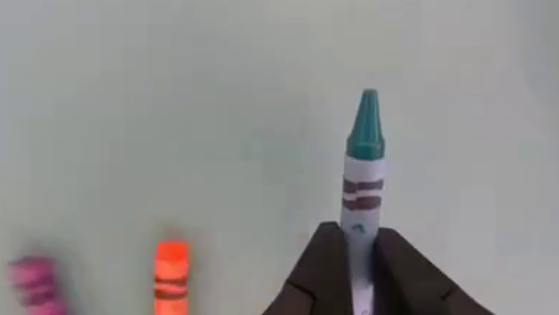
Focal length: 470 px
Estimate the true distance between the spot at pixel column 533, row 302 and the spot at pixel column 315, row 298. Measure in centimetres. 9.2
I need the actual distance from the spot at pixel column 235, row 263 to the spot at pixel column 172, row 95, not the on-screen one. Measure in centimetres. 4.2
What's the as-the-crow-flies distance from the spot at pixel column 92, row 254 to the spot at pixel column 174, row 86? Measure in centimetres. 4.2
